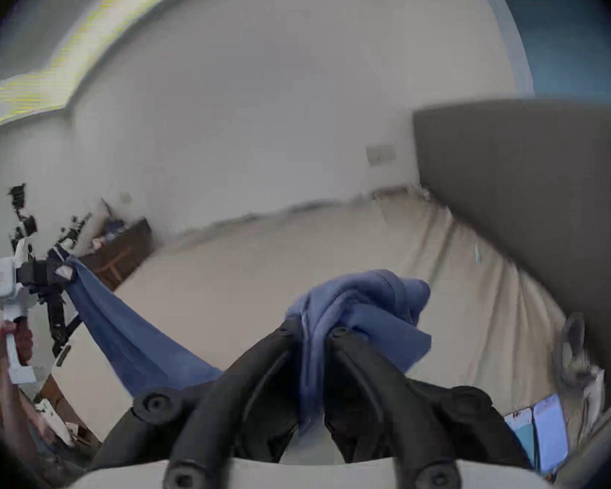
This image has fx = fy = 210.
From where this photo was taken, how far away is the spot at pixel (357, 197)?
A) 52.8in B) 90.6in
A
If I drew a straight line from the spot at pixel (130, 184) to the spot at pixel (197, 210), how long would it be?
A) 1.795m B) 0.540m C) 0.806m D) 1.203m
C
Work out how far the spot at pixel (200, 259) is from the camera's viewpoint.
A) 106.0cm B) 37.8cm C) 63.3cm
A
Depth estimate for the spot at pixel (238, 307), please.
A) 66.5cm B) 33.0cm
A
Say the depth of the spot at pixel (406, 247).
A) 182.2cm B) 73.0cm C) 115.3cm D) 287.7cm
B
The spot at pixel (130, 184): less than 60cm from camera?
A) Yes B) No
B
